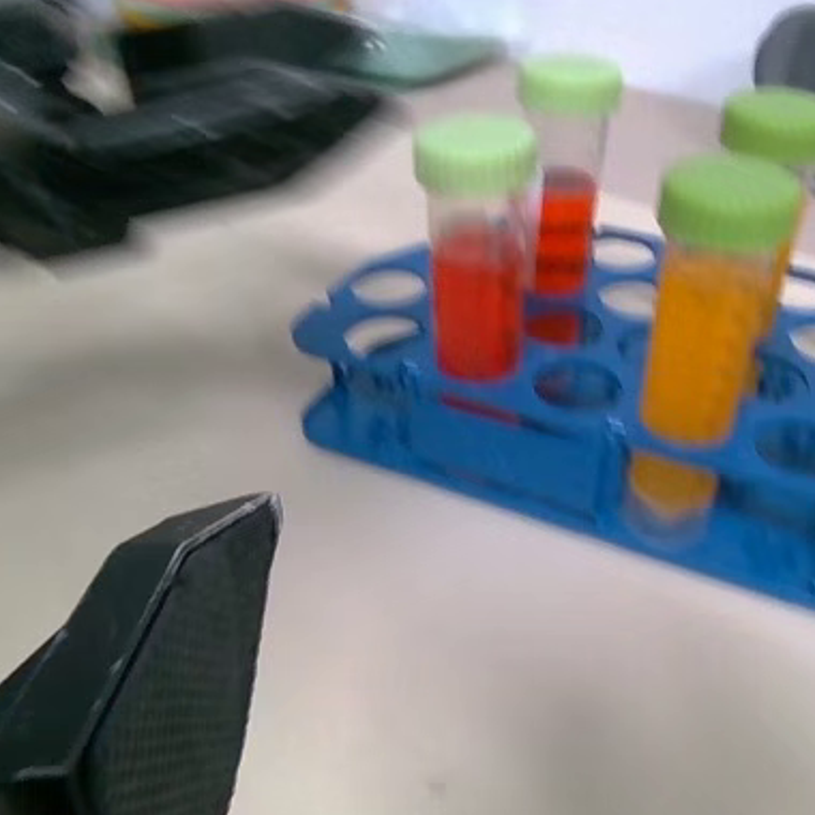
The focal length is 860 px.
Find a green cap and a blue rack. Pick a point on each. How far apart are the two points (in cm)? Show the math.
Green cap: pixel (734, 204), depth ≈ 20.7 cm
Blue rack: pixel (535, 442), depth ≈ 26.5 cm
Offset in the image plane ≈ 7.2 cm
Depth offset = 26.5 - 20.7 = 5.8 cm
Distance = √(offset in the image plane² + depth offset²) = √(7.2² + 5.8²) = 9.2 cm
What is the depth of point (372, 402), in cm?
29.6
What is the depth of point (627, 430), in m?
0.253
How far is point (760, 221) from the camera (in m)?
0.208
